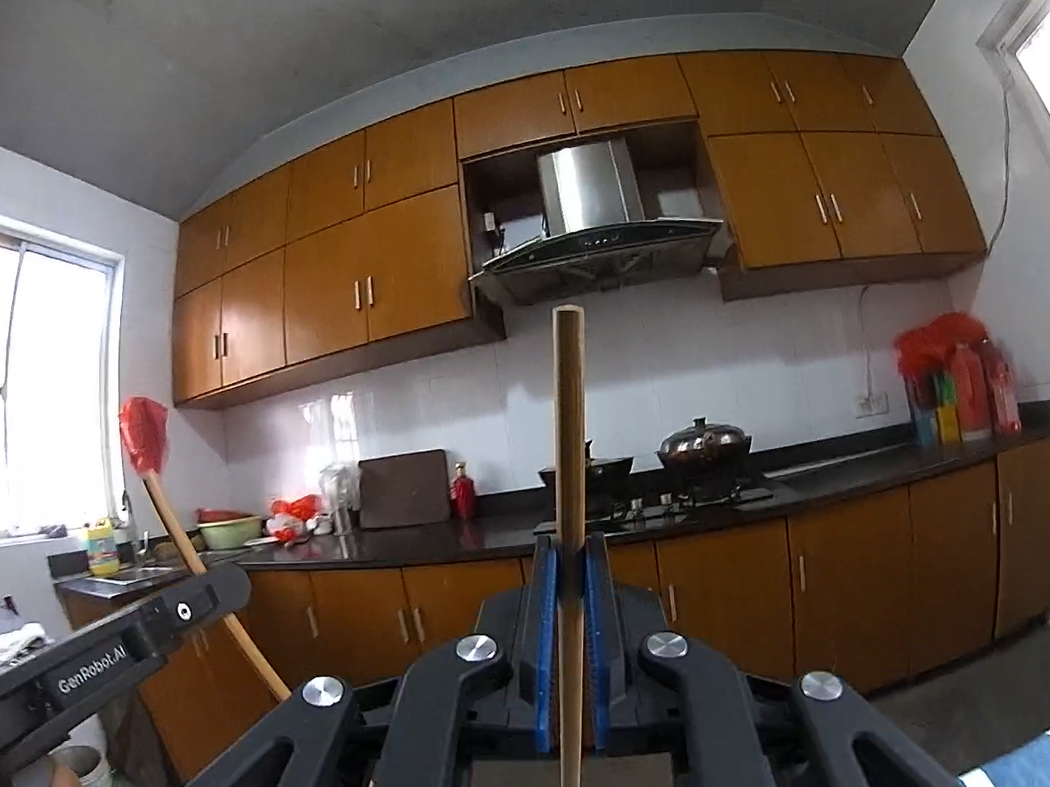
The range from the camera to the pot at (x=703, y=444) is 4.8 ft.
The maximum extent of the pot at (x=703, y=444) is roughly 0.9 ft.
